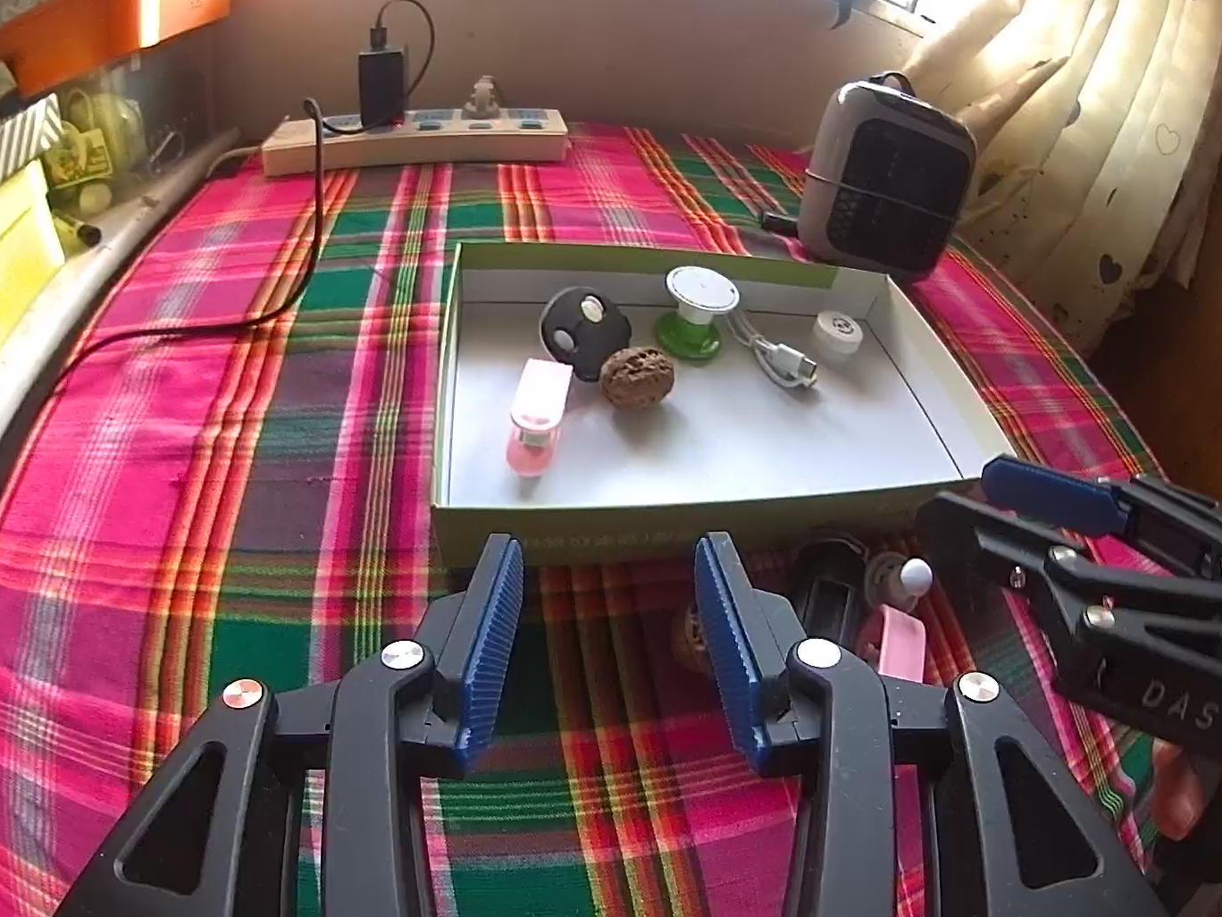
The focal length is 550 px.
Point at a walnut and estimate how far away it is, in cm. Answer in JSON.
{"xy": [639, 375], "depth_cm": 21.2}
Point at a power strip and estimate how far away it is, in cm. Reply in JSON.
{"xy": [439, 133], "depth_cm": 37.9}
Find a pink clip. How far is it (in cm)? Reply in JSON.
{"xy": [539, 403], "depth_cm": 19.1}
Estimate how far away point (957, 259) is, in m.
0.44
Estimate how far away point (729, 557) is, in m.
0.11
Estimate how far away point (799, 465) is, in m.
0.22
